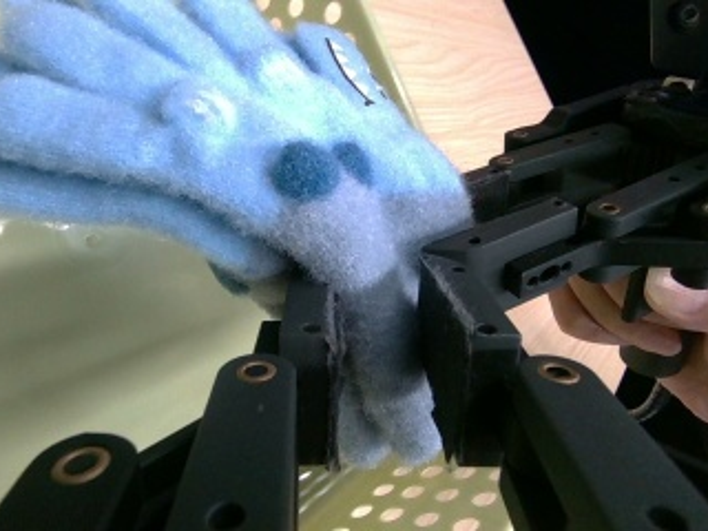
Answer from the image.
front-most of the surface at x=474, y=397, the surface at x=392, y=178 = the surface at x=474, y=397
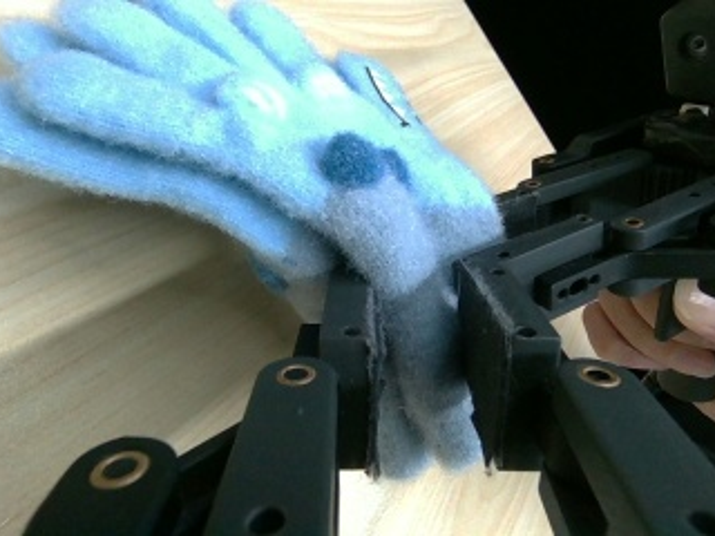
front-most of the surface at x=3, y=443, the surface at x=141, y=260 = the surface at x=3, y=443
